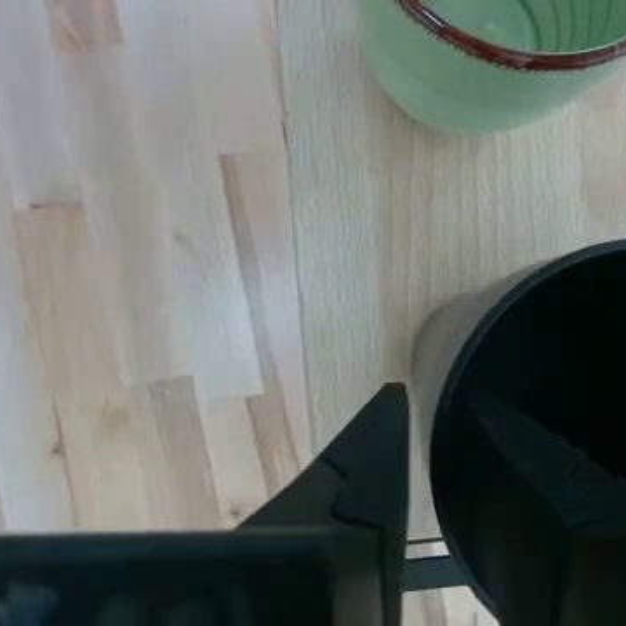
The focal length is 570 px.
tool-frame up/down offset to the green mug at pixel (x=515, y=63) = up by 63 millimetres
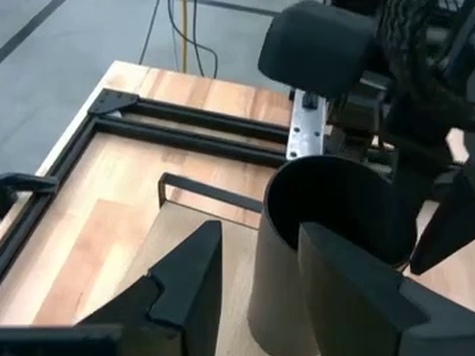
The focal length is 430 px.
tool-frame up/down offset to the black cup at pixel (x=281, y=286) = down by 78 millimetres
